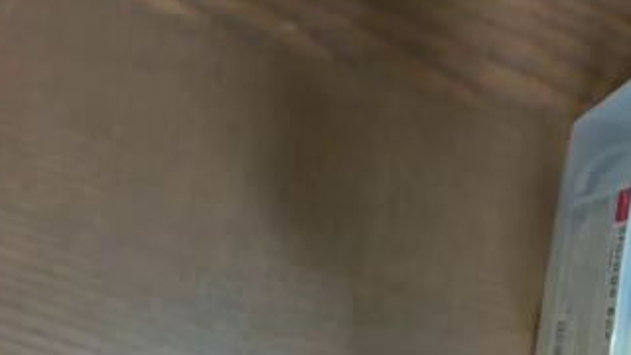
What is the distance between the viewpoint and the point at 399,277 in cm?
29.1

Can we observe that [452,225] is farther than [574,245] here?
Yes

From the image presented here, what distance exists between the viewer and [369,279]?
0.290 metres

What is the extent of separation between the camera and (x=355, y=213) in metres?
0.294

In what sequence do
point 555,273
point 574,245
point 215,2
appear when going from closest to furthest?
1. point 574,245
2. point 555,273
3. point 215,2

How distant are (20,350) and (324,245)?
5.42 inches

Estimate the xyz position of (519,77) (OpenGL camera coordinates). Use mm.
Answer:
(99, 48, -310)

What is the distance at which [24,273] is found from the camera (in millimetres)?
280

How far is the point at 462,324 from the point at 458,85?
11.3 centimetres

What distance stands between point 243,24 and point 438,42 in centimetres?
9.2

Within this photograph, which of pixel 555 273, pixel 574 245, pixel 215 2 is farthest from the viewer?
pixel 215 2

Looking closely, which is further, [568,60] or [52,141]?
[568,60]

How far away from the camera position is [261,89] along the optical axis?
0.300m

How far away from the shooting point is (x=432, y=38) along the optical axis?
31.0 cm

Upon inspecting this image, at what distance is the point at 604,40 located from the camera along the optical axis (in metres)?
0.315

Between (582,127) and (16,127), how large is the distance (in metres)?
0.252

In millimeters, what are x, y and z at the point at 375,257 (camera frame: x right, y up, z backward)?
(28, -37, -291)

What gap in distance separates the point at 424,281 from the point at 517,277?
4.5 cm

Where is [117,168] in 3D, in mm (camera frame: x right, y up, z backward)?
(-87, 3, -290)

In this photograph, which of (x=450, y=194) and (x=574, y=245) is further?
(x=450, y=194)

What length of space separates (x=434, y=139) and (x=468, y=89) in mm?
29

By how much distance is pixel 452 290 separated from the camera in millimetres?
291

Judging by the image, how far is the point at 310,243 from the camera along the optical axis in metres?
0.290
